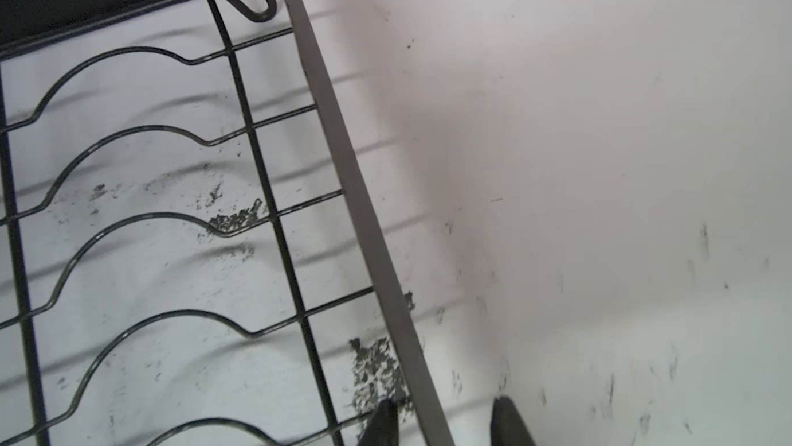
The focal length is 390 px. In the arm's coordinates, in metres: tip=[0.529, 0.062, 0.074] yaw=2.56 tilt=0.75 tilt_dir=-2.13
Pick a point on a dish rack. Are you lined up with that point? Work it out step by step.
Dish rack: pixel (157, 323)
Going straight down, the gripper lands at: (442, 380)
Offset right in the picture ≈ -0.113 m
Offset up in the picture ≈ 0.020 m
Picture right, in the arm's axes = (cos(yaw), sin(yaw)) = (cos(2.56), sin(2.56)) = (-0.836, 0.549)
Picture up, in the arm's axes = (-sin(yaw), cos(yaw)) = (-0.549, -0.836)
Move = offset right × picture right + offset up × picture up = -0.113 × (-0.836, 0.549) + 0.020 × (-0.549, -0.836) = (0.083, -0.079) m
New position = tip + move = (0.529, 0.062) + (0.083, -0.079) = (0.612, -0.017) m
Distance to move = √(0.083² + (-0.079)²) = 0.115 m
Lined up (within 0.02 m)? 0.115 ≥ 0.02, so no
